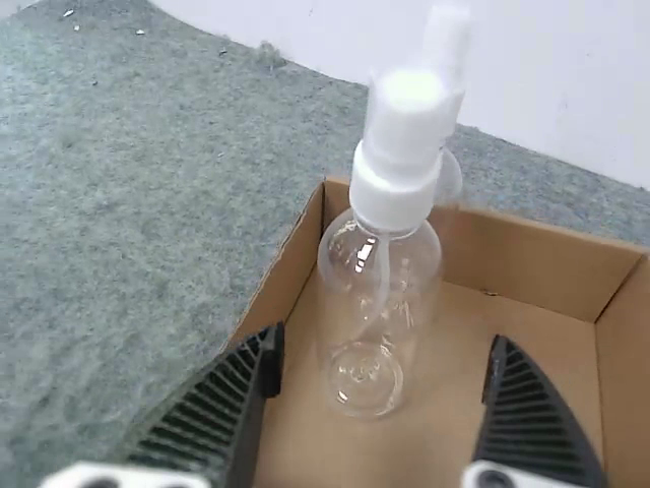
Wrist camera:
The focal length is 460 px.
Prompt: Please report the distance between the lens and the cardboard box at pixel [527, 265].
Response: I'd estimate 232 mm.

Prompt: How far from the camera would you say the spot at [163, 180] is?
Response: Maybe 313 mm.

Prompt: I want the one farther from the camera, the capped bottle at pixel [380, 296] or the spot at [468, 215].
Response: The spot at [468, 215] sits farther back.

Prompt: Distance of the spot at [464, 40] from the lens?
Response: I'd say 344 mm.

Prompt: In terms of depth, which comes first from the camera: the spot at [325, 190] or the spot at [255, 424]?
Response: The spot at [255, 424], it seems.

